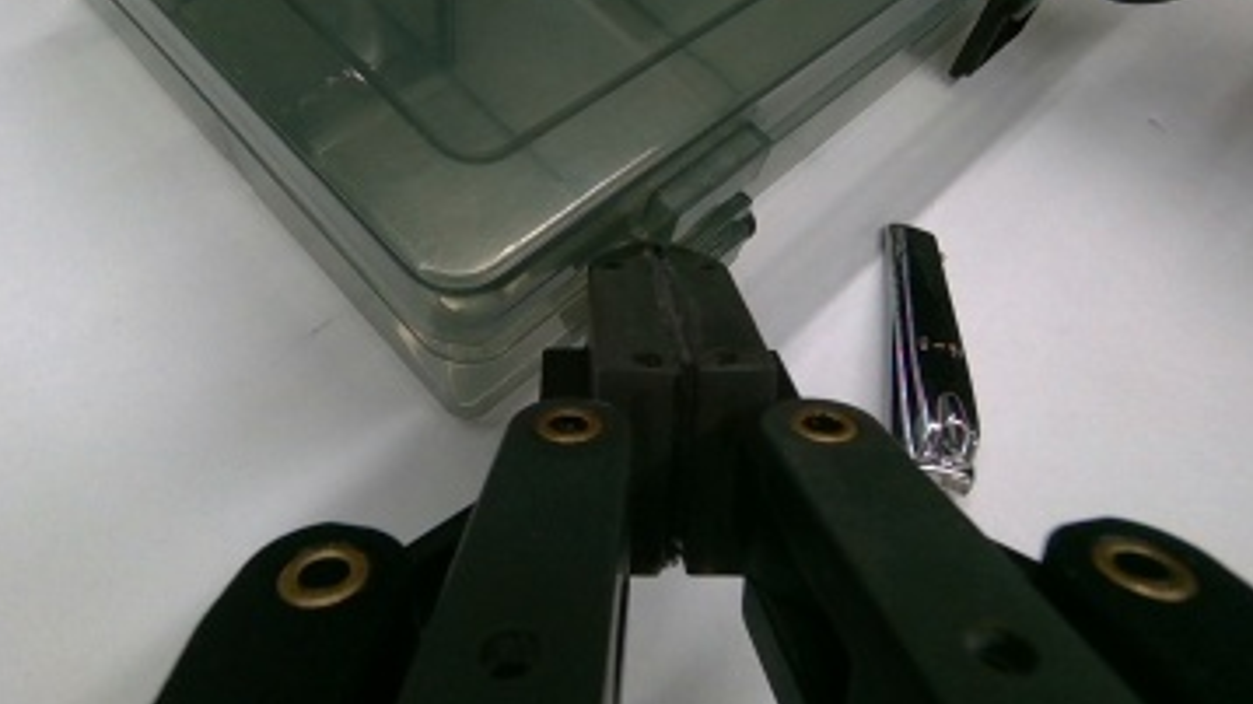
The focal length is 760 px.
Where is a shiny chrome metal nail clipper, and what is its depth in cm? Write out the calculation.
Location: (932, 408)
Edge pixels: (894, 360), (964, 357)
Apparent span = sqrt((964 - 894)^2 + (360 - 357)^2) = 70 px
Actual span ≈ 1.2 cm
Distance = focal length * actual span / apparent span = 760 * 1.2 / 70 = 13.0 cm
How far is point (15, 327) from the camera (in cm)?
12.3
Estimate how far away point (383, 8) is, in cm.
13.2
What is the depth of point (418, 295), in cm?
8.8
